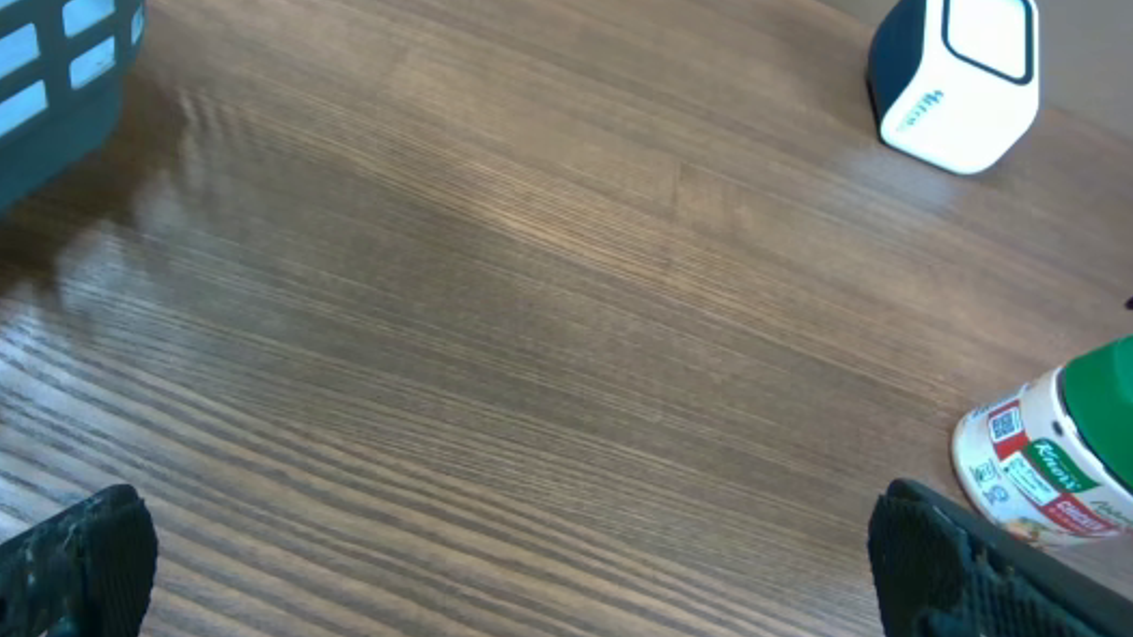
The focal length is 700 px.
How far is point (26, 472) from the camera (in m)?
0.205
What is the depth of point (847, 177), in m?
0.440
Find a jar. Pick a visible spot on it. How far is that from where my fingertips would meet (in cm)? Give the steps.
Where the fingertips would meet: pixel (509, 522), depth ≈ 9.5 cm
Jar: pixel (1078, 455), depth ≈ 26.9 cm
Ahead = object depth − fingertip depth = 26.9 − 9.5 = 17.4 cm
Right of the fingertips ≈ 21.9 cm
Down from the fingertips ≈ 3.6 cm
Distance = √(ahead² + right² + down²) = √(17.4² + 21.9² + 3.6²) = 28.2 cm
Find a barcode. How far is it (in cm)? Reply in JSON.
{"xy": [1004, 425], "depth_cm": 30.1}
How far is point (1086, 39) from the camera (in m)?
0.567
